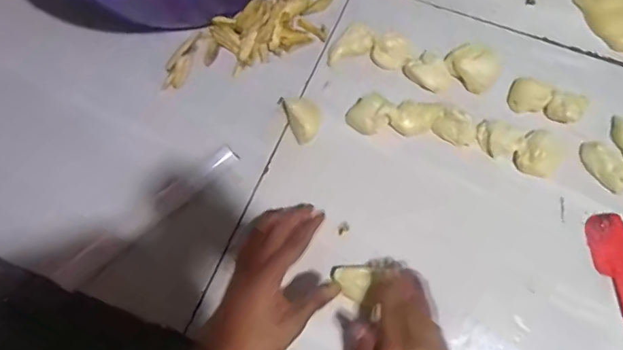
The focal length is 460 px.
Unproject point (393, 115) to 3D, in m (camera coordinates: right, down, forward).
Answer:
(0.100, -0.072, 0.539)

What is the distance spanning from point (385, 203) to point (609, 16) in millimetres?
403

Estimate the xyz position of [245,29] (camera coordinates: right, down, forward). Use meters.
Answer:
(-0.082, -0.186, 0.580)

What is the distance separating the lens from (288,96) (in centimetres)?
58.1

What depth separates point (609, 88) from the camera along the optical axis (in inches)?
21.45

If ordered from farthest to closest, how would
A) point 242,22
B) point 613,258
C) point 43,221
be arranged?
point 43,221
point 242,22
point 613,258

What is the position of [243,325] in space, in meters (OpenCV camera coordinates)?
(-0.056, 0.127, 0.418)

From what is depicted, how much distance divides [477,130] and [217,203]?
1.086ft

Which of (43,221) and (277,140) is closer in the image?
(277,140)

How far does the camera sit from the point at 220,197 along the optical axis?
588mm

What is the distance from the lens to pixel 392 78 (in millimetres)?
570

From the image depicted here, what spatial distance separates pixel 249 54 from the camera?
0.584m

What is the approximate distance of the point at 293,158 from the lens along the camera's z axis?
54.7 centimetres

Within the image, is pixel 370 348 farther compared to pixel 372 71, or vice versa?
pixel 372 71

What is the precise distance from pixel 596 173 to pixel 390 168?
9.52 inches

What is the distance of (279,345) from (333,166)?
19.9cm

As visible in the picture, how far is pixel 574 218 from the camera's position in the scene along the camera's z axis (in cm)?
49.8

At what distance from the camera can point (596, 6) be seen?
560 mm

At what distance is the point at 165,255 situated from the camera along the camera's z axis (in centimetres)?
57.0

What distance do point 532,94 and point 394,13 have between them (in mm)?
213

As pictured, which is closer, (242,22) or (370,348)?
(370,348)

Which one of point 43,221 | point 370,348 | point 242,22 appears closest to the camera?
point 370,348
